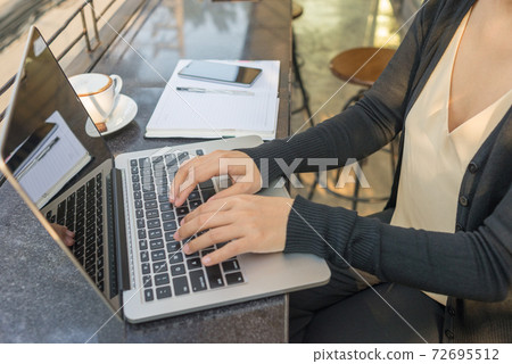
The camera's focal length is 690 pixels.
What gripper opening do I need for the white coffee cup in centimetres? about 7.9 cm
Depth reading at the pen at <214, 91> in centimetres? about 124.7 cm
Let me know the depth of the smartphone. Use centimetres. about 128.1 cm
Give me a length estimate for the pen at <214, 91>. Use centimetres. about 13.8 cm
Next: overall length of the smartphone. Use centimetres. about 14.2 cm
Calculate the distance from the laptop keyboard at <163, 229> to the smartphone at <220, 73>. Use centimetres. about 41.7 cm
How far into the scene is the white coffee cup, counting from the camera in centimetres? about 112.0 cm
